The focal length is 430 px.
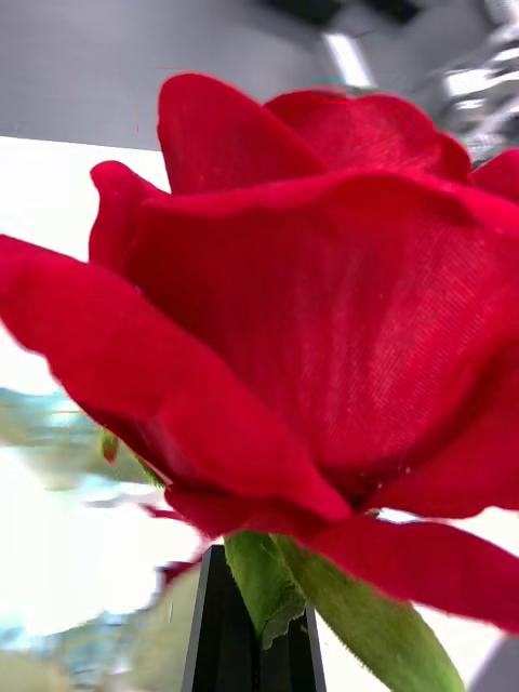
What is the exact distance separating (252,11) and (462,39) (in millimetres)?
2928

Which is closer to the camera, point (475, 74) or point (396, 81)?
point (475, 74)

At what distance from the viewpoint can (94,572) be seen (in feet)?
1.085

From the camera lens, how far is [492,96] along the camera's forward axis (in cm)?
184.4

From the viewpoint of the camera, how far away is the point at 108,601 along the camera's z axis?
33.0 centimetres

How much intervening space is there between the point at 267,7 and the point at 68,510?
2.740m

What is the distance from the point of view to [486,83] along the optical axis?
1.784 metres

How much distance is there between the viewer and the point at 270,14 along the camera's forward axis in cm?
224.5

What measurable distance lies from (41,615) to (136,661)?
0.083 meters

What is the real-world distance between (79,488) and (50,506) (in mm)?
25

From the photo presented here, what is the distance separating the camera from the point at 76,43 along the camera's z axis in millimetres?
1463

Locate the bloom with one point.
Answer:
(304, 325)

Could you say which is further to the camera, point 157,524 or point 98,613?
point 157,524

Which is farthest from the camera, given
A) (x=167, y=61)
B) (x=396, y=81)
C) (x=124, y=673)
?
(x=396, y=81)

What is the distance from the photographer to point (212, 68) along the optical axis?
1849mm

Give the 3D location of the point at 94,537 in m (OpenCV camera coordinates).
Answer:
(-0.131, 0.155, 0.339)

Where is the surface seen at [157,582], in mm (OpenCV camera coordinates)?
(-84, 199, 353)

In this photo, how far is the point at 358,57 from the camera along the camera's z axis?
8.770 feet
